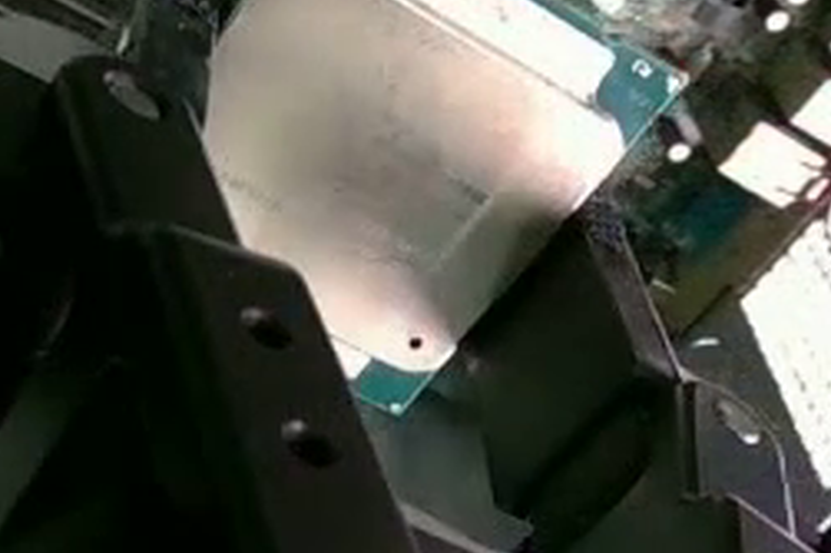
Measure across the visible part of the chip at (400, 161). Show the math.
Real size ≈ 4.3 cm
Endpoints: (215, 48), (540, 247)
Size in pixels = sqrt((540 - 215)^2 + (247 - 48)^2) = 381 px
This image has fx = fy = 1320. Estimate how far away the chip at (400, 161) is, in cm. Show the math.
Depth = focal length * real size / size in pixels = 1320 * 4.3 / 381 = 14.9 cm
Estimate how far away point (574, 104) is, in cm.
13.9
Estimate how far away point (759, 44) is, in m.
0.344
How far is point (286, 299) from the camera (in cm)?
9.6
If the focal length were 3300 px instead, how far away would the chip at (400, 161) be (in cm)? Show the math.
Depth = focal length * real size / size in pixels = 3300 * 4.3 / 381 = 37.2 cm
